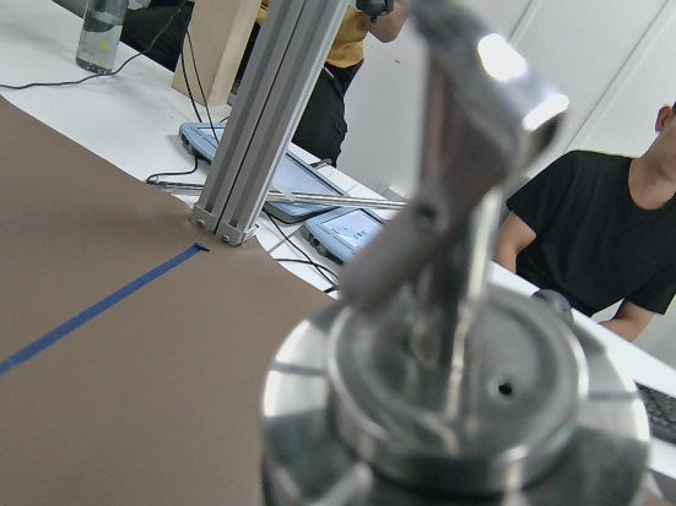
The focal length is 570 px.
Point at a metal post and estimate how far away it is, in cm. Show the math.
Pixel: (271, 123)
Opposite edges: (235, 98), (297, 125)
Apparent size = √((297 - 235)² + (125 - 98)²) = 68 px
Physical size ≈ 6.6 cm
Distance from the camera = focal length · physical size / apparent size = 570 · 6.6 / 68 = 55.3 cm
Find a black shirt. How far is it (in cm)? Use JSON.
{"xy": [606, 244], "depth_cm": 148.6}
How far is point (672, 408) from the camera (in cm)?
107.4
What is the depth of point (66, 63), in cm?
111.4
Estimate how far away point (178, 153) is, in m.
1.015
